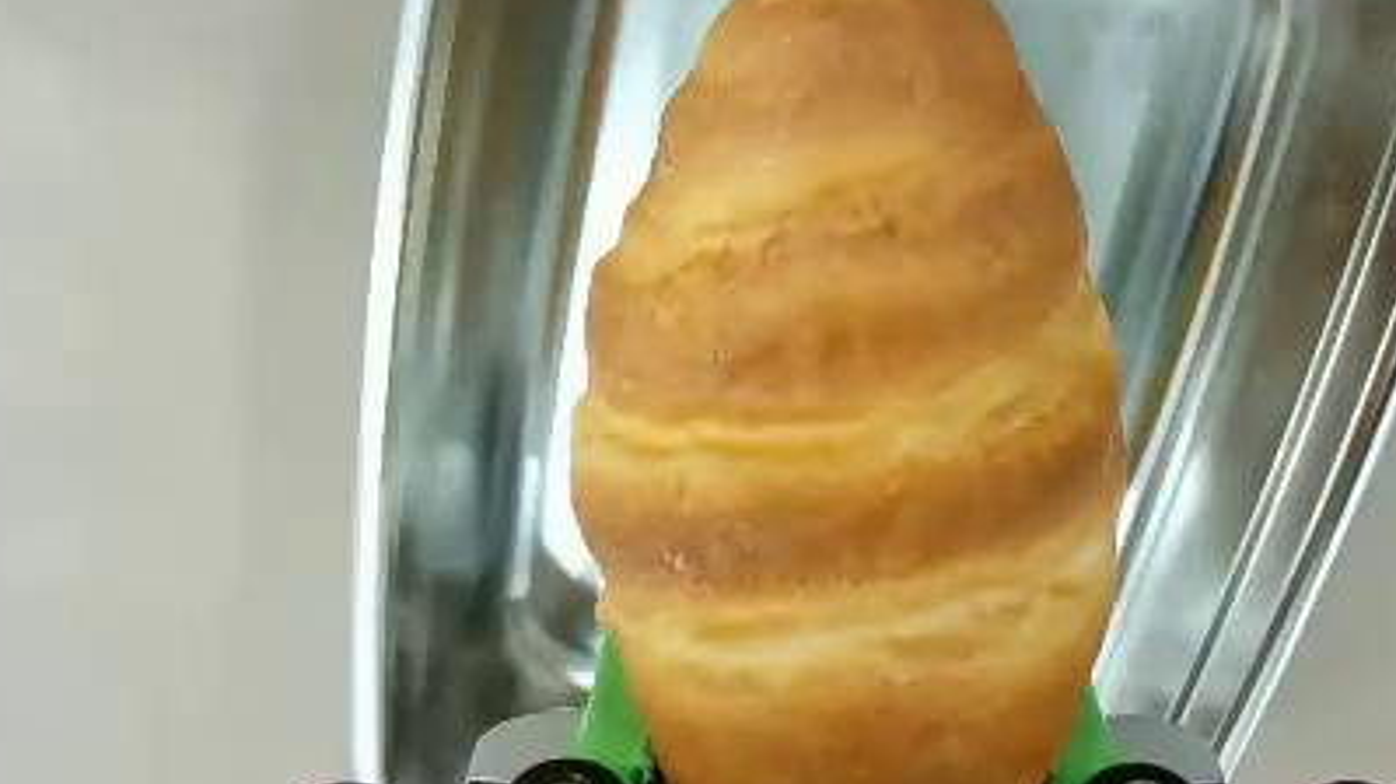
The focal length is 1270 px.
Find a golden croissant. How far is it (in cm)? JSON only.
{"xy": [848, 414], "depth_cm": 10.2}
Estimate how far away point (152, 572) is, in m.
0.232
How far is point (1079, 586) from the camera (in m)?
0.107
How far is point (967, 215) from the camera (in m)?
0.104
